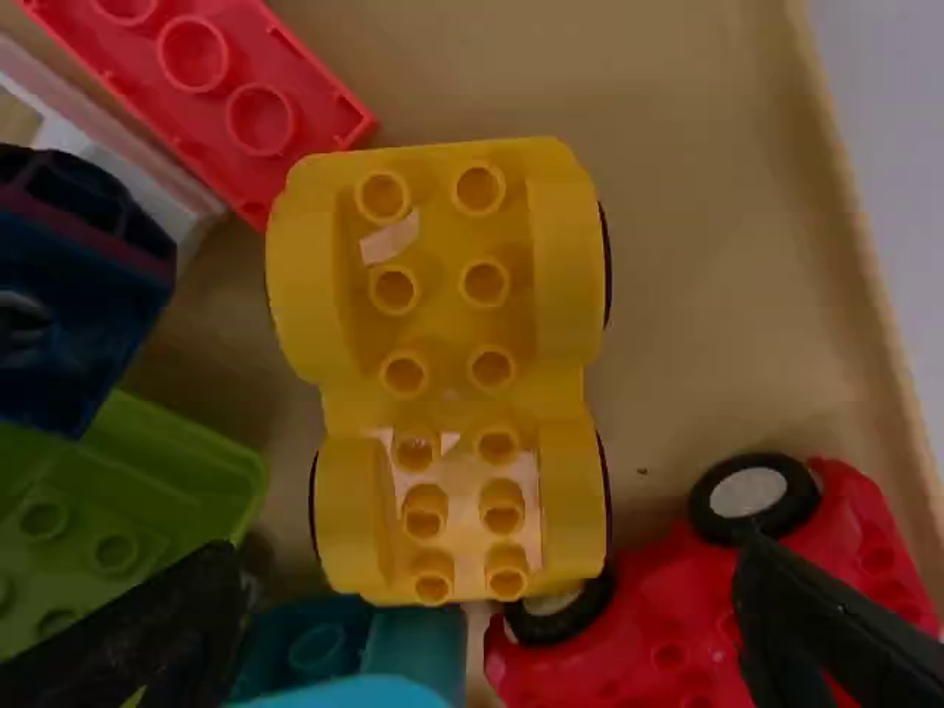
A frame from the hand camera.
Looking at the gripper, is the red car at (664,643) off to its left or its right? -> Right.
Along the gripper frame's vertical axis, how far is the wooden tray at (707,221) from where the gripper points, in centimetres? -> Up 4.5 centimetres.
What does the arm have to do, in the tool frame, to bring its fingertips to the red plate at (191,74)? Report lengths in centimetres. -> Left 5.4 centimetres / up 7.4 centimetres / forward 4.6 centimetres.
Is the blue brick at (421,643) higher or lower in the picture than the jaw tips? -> Lower.
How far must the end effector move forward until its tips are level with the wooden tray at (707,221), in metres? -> 0.055 metres.
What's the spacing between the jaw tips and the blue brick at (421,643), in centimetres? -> 4.6 centimetres.
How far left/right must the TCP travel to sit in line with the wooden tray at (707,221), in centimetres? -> Right 4.8 centimetres.
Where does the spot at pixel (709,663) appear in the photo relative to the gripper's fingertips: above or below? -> Below.
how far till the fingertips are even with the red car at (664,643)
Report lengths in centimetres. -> 1.3 centimetres.
